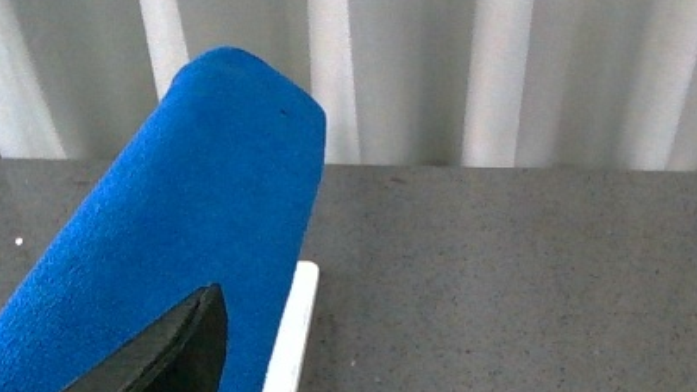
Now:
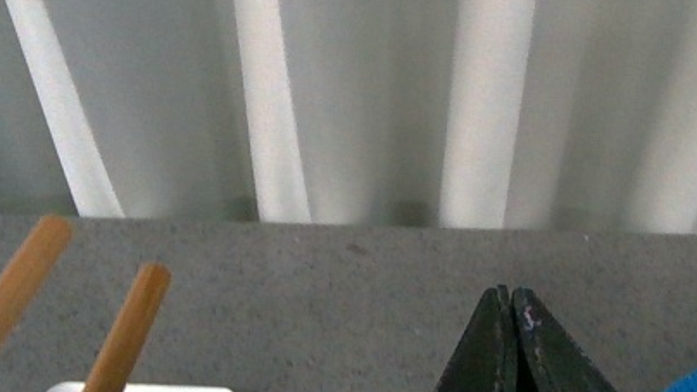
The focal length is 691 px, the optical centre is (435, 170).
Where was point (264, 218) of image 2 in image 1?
[324, 160]
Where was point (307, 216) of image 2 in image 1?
[358, 158]
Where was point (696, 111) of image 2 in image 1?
[663, 63]
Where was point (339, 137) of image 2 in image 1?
[384, 89]
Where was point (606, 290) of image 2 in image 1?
[597, 206]
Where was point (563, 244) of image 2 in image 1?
[562, 177]
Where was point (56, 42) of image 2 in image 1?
[175, 10]
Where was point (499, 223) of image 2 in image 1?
[511, 163]
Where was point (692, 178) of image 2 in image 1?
[663, 120]
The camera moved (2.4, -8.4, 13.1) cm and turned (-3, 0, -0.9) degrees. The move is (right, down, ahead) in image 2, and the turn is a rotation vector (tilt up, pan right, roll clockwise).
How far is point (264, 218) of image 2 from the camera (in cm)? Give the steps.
In image 1: (324, 160)
Lens distortion: small
With the camera's turn undone = (324, 160) rotated by (3, 0, 0.9) degrees = (324, 122)
Shift in y = 122 - 218 = -96 px
Pixels from centre = 122 - 170 = -48 px
Depth = (focal length * move down - pixels from centre * move ahead) / shift = (691 * (-8.4) - (-48) * 13.1) / (-96) = (-5804.4 - (-628.8)) / (-96) = -5175.6 / (-96) = 53.9 cm
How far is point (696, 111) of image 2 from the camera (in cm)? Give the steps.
In image 1: (663, 63)
Lens distortion: small
With the camera's turn undone = (663, 63) rotated by (3, 0, 0.9) degrees = (667, 29)
Shift in y = 29 - 111 = -82 px
Pixels from centre = 29 - 170 = -141 px
Depth = (focal length * move down - pixels from centre * move ahead) / shift = (691 * (-8.4) - (-141) * 13.1) / (-82) = (-5804.4 - (-1847.1)) / (-82) = -3957.3 / (-82) = 48.3 cm
